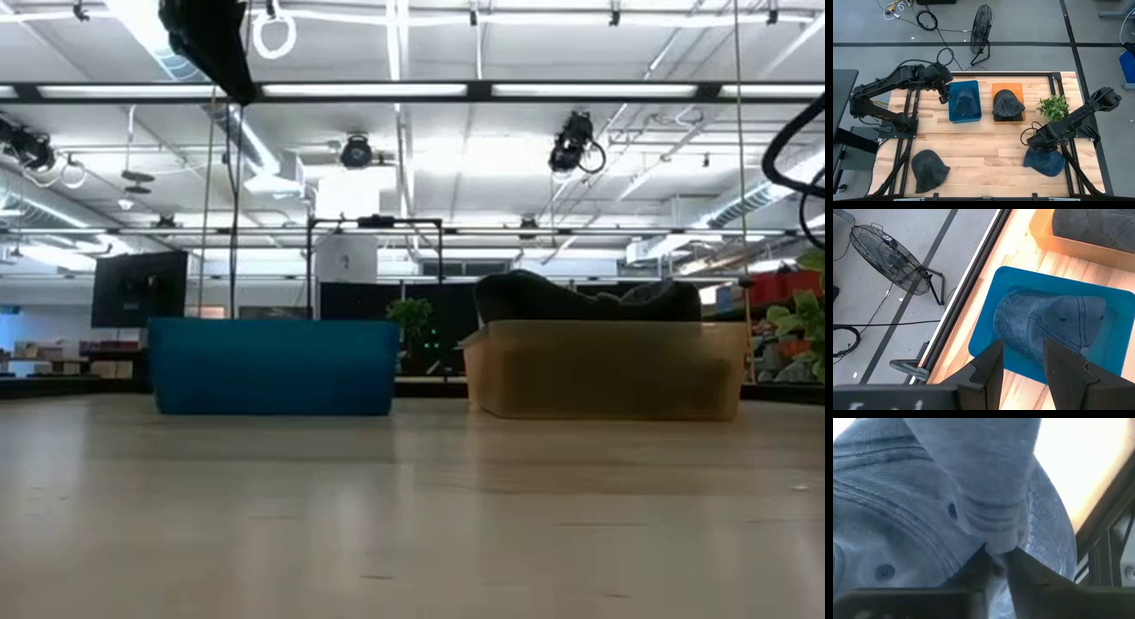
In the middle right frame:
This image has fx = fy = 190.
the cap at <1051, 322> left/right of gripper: right
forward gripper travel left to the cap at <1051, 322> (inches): 6.8
